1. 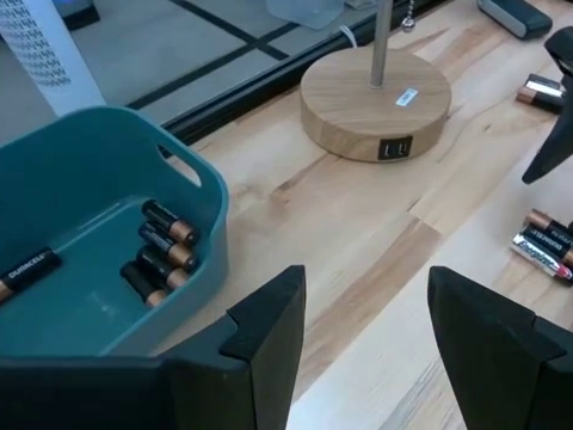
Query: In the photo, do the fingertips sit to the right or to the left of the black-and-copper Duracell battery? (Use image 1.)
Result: right
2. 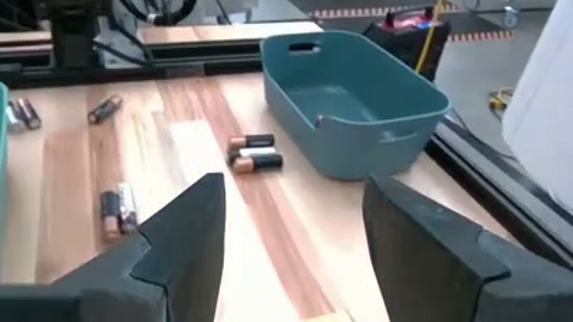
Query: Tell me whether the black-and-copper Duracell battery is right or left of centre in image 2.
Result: left
